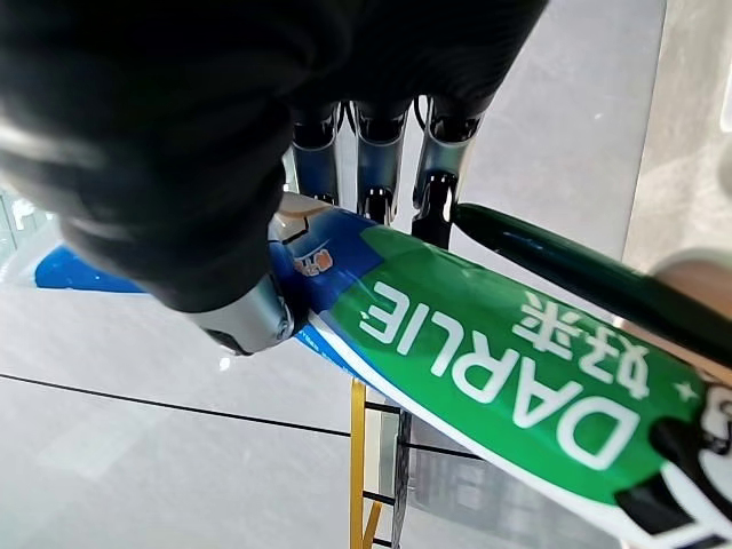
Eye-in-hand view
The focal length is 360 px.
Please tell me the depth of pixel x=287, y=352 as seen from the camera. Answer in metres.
approximately 0.465 metres

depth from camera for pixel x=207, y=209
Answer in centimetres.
approximately 5.9 centimetres

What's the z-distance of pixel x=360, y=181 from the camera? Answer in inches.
approximately 6.2 inches

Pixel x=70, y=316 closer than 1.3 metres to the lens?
yes

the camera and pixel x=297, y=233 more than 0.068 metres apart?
yes

